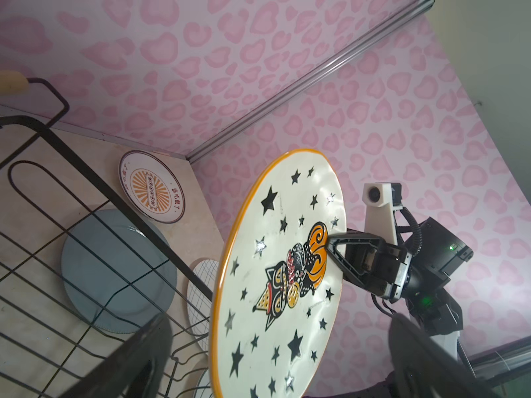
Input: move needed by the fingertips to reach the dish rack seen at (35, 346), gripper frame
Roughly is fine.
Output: left: 31 cm, down: 20 cm and forward: 12 cm
